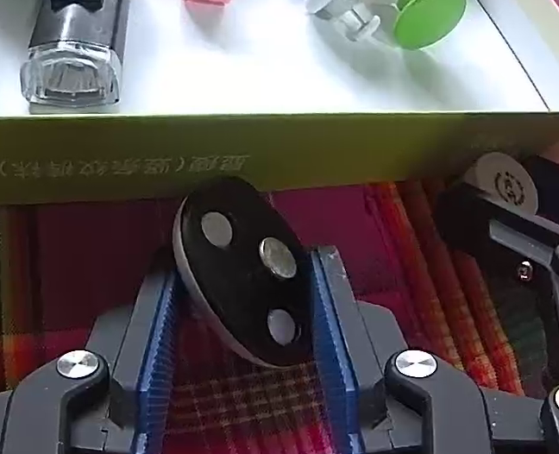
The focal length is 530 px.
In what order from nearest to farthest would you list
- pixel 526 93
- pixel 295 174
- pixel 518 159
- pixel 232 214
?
pixel 232 214 < pixel 295 174 < pixel 518 159 < pixel 526 93

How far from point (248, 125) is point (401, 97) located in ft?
0.301

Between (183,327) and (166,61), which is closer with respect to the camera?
(183,327)

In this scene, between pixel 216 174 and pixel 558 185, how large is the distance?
119 millimetres

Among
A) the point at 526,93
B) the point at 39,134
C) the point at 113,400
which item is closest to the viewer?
the point at 113,400

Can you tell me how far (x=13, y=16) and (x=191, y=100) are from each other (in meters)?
0.067

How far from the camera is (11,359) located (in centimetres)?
10.9

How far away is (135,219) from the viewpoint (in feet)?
0.445

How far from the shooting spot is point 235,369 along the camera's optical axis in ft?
0.414

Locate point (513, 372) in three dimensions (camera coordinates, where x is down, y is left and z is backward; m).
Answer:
(0.047, -0.072, -0.150)

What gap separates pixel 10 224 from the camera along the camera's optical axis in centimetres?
12.3

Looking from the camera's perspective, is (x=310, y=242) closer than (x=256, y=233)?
No

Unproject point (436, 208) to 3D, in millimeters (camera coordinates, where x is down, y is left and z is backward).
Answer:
(-5, -48, -158)

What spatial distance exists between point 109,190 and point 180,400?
5.4cm

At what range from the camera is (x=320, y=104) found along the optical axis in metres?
0.174

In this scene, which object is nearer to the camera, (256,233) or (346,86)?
(256,233)

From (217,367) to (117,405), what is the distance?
0.049 m

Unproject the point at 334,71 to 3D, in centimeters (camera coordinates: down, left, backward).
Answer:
(-5.5, -2.0, -18.4)

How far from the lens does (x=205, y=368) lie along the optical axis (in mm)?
124

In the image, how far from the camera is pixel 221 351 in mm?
127

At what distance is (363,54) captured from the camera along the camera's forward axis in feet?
0.633

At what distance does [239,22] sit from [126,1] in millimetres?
45

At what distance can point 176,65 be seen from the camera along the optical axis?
161 millimetres
